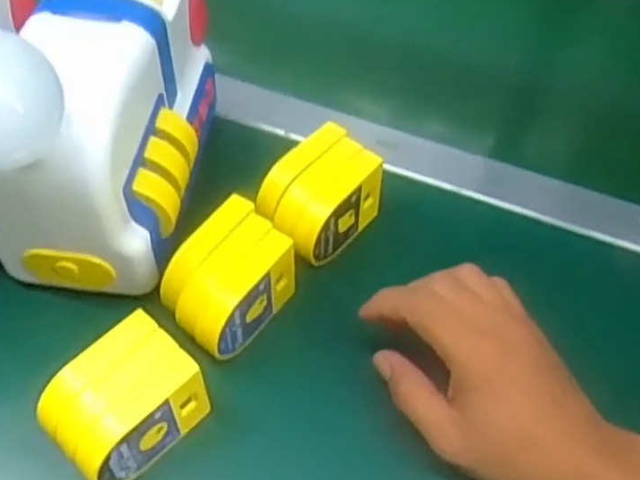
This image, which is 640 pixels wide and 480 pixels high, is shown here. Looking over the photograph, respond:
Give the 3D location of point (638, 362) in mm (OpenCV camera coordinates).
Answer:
(218, 84, 483)

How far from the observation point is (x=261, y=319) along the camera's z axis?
42.6cm

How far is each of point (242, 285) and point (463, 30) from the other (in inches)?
60.87

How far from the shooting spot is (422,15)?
1.75 metres

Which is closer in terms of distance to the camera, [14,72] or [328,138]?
[14,72]

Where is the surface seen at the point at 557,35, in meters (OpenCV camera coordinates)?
(0.545, -0.471, 1.594)

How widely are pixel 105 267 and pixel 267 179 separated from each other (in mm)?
111

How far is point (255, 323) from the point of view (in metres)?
0.42

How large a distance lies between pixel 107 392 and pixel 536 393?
0.707ft

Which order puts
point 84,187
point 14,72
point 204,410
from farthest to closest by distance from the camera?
point 204,410, point 84,187, point 14,72

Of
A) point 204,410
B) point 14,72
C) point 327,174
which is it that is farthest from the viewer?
point 327,174

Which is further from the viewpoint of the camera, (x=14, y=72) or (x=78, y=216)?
(x=78, y=216)

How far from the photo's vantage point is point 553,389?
355 mm

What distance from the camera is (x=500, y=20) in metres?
1.64

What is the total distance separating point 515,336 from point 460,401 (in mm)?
44

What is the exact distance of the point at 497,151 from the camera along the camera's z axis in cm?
206.8

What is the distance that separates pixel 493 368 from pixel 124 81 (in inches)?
9.37

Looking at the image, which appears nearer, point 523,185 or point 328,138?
point 328,138

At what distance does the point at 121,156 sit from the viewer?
37.9 centimetres

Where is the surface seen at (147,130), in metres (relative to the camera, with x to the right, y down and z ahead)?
(-0.099, -0.063, 0.404)

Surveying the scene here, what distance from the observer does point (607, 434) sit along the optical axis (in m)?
0.36

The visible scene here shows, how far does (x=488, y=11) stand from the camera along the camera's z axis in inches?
65.43

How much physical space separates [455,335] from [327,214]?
0.372ft
